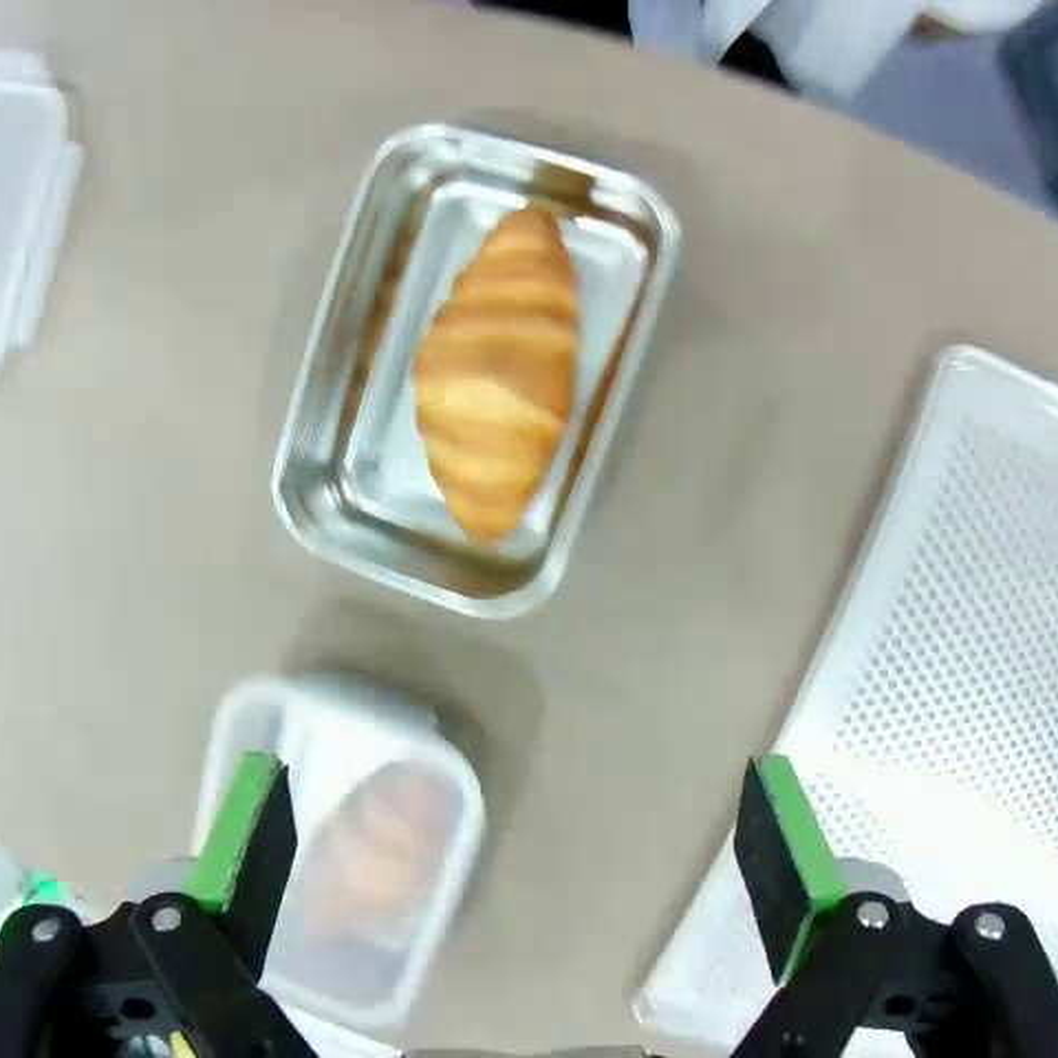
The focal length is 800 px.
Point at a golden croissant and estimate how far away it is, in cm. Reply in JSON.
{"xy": [494, 364], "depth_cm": 31.1}
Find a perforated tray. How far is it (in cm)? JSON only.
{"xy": [1003, 732], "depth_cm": 35.5}
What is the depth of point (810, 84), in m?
0.403
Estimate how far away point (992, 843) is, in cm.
36.7
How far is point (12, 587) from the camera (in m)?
0.432
